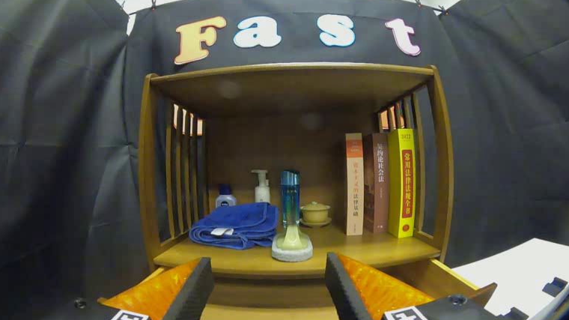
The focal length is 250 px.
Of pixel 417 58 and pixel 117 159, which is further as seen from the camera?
pixel 417 58

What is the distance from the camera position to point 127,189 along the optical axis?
982mm

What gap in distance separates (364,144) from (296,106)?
0.741 ft

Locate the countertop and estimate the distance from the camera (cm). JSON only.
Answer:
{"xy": [372, 251], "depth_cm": 43.7}

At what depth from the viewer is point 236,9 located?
1.295 meters

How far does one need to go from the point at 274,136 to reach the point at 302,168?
0.473 feet

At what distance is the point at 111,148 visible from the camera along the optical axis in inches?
38.07

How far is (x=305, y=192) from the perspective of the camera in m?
0.744

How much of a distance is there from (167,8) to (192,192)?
168.5cm

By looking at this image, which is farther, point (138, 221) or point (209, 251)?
point (138, 221)

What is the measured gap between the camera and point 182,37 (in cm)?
123.0

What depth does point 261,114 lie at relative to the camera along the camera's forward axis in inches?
29.61

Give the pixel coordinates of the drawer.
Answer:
(271, 318)

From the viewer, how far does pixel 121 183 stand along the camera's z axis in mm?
962

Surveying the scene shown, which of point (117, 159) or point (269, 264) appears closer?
point (269, 264)

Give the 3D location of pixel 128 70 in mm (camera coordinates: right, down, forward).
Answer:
(-911, -616, 1149)

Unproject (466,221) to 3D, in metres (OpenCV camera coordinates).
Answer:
(0.974, 0.364, 1.001)

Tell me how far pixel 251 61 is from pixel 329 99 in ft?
2.456

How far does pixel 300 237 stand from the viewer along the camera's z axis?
47.6 centimetres
